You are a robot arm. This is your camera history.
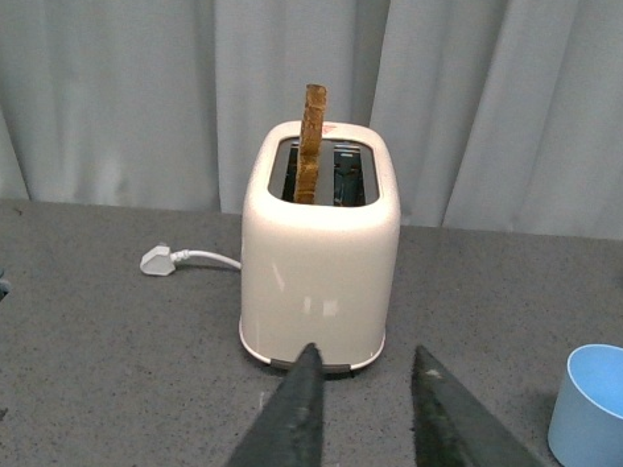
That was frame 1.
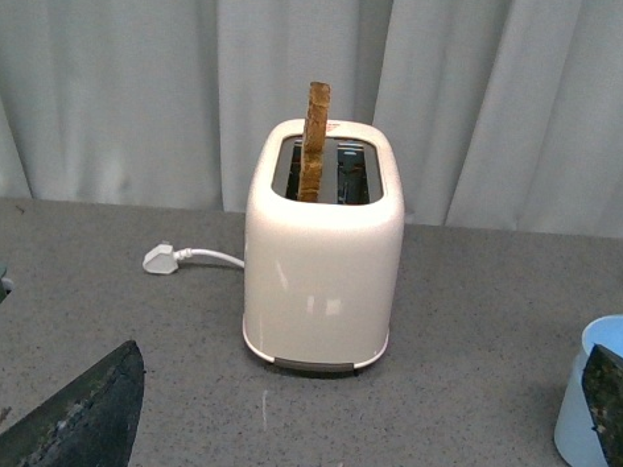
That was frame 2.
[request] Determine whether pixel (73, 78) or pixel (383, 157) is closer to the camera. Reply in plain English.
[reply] Weighing pixel (73, 78) against pixel (383, 157) for camera distance, the nearer is pixel (383, 157).
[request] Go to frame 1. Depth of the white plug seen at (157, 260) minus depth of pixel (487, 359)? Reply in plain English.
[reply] From the camera, the white plug seen at (157, 260) is more distant than pixel (487, 359) by 87 millimeters.
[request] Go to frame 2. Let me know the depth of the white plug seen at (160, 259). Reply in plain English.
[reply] The depth of the white plug seen at (160, 259) is 593 millimeters.
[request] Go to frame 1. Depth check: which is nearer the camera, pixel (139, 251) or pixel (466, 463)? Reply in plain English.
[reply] Between pixel (139, 251) and pixel (466, 463), the one more in the foreground is pixel (466, 463).
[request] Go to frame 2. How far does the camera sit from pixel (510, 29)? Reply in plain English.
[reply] From the lens, pixel (510, 29) is about 582 millimeters away.
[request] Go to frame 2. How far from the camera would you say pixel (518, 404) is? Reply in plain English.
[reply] The z-distance from the camera to pixel (518, 404) is 455 millimeters.
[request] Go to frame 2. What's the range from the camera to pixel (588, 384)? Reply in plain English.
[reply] Measured from the camera, pixel (588, 384) is 98 millimeters away.
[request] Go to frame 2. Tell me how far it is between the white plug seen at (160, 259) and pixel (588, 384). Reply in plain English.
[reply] The distance separating the white plug seen at (160, 259) and pixel (588, 384) is roughly 543 millimeters.
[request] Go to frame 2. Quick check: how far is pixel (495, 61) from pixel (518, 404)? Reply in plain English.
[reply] In the real scene, pixel (495, 61) and pixel (518, 404) are separated by 374 millimeters, point to point.
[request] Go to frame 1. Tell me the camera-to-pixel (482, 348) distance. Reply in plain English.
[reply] Seen from the camera, pixel (482, 348) lies at a depth of 519 millimeters.
